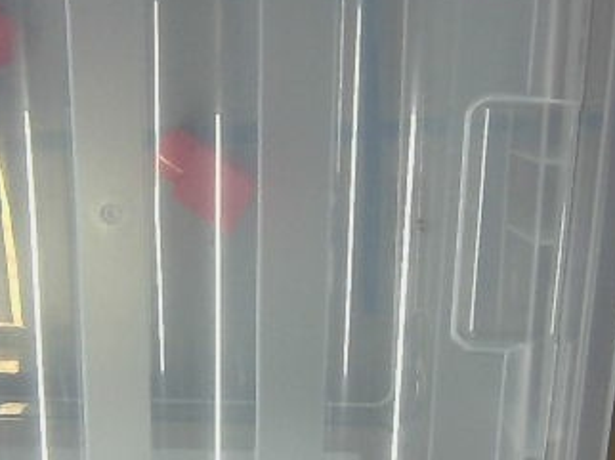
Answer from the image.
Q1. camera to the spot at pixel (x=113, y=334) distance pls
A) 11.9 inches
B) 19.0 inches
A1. A

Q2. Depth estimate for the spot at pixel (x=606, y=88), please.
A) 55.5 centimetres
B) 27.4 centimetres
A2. B

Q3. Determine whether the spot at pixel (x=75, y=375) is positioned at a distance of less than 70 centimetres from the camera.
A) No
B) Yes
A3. B

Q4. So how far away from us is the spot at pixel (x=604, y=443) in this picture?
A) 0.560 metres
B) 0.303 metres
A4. B

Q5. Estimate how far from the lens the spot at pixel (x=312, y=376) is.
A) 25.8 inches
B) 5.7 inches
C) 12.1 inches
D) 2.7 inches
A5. C

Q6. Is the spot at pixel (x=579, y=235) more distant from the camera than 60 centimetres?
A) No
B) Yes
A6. A

